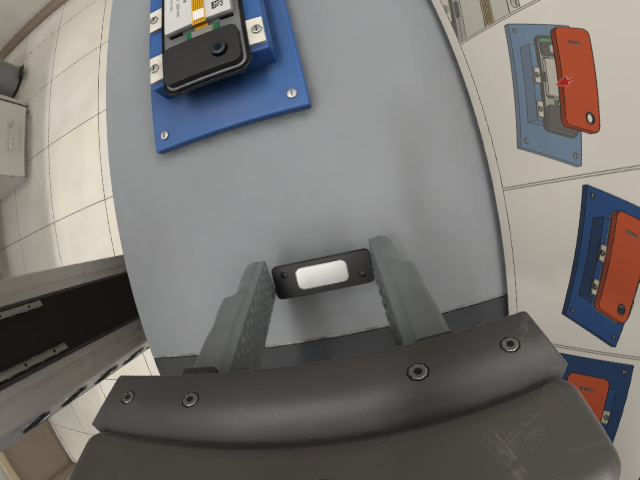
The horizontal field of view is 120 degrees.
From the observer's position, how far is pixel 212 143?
187 millimetres

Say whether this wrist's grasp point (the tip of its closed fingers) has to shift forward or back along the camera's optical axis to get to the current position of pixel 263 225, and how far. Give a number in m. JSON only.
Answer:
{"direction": "forward", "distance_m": 0.037}

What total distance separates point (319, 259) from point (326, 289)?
0.02 metres

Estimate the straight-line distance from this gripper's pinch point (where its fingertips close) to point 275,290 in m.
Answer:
0.03

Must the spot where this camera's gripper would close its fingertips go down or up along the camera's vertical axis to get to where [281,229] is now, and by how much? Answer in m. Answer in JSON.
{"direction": "up", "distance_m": 0.020}

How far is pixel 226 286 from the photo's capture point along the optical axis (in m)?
0.19

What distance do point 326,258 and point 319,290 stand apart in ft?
0.06

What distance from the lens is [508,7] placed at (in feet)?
0.38

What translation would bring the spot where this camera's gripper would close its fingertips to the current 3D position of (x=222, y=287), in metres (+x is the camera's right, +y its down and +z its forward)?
(-0.065, 0.018, 0.042)

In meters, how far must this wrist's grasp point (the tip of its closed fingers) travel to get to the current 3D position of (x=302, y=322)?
0.06

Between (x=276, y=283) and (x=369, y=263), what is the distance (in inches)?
1.90

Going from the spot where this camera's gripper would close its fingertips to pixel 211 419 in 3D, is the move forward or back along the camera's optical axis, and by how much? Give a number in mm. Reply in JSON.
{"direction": "back", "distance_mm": 99}

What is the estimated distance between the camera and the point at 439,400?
4.7cm

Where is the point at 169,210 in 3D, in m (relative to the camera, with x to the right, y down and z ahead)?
(-0.104, -0.020, 0.193)

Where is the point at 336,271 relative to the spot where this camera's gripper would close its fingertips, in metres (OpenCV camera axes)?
(0.008, 0.002, -0.001)

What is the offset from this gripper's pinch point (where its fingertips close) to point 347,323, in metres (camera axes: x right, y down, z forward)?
(0.017, 0.040, 0.037)

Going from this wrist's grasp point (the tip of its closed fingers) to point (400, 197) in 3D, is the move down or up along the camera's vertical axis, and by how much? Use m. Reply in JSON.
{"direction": "up", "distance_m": 0.039}

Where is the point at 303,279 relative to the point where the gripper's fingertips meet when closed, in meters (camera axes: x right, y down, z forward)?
(-0.008, 0.007, 0.001)

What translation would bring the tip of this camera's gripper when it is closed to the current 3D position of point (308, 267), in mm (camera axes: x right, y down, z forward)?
(-6, 0, 0)

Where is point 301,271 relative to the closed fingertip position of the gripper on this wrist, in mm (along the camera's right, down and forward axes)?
(-9, 3, 1)
